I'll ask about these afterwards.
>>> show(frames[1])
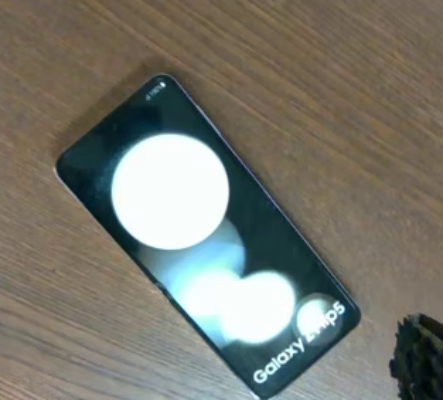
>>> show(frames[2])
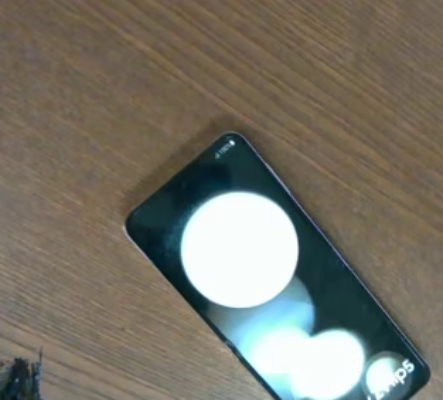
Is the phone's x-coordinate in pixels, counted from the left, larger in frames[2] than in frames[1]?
Yes.

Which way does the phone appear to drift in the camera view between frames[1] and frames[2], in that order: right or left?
Right.

